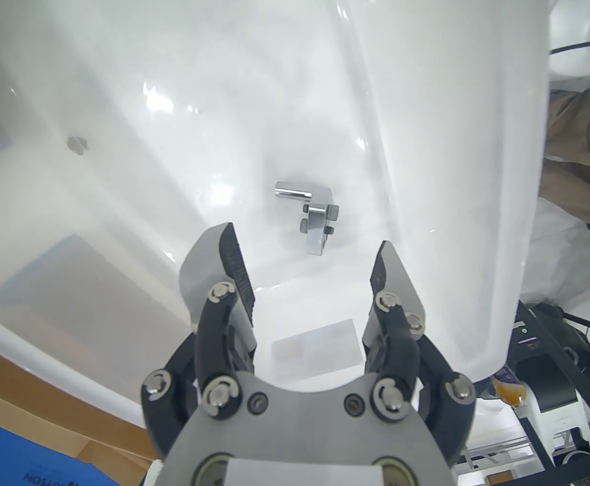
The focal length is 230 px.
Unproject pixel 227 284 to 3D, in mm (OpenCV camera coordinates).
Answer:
(-28, 17, 94)

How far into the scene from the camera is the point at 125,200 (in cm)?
15.3

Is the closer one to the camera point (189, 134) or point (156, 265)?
point (189, 134)

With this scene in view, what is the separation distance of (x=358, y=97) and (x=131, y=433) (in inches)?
19.65

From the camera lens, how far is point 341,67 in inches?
4.47

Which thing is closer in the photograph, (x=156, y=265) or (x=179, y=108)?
(x=179, y=108)

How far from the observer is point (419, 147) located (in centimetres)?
13.7

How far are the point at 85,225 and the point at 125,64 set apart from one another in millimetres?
112

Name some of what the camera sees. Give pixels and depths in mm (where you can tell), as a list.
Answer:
- chromed L-shaped bracket (312, 221)
- translucent white bin (447, 134): 131 mm

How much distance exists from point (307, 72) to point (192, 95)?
61 millimetres

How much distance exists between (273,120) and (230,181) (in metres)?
0.046

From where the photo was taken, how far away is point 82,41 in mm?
101

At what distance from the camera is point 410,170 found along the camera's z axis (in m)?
0.145

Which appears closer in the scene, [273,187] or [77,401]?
[273,187]

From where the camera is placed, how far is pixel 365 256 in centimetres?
18.7

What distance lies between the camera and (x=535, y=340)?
961mm

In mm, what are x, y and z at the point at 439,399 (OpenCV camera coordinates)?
(44, 48, 67)

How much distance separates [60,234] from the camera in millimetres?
159
